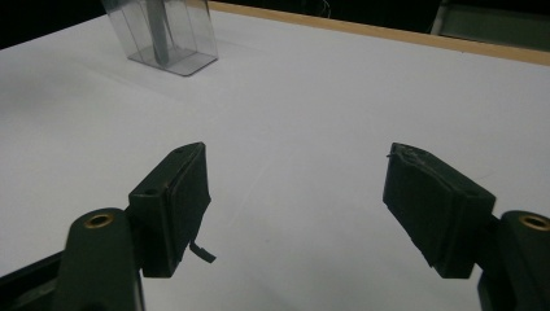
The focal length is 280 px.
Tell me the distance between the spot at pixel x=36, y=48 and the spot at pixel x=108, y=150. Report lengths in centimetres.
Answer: 32.6 centimetres
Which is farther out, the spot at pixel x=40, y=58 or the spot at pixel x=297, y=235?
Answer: The spot at pixel x=40, y=58
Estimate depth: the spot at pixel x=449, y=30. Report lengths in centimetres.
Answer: 140.3 centimetres
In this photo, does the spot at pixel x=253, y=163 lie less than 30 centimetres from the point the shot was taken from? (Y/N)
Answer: Y
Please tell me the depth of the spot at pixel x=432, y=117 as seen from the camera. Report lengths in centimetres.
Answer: 24.7 centimetres
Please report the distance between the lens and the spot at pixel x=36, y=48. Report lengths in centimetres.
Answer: 42.8 centimetres
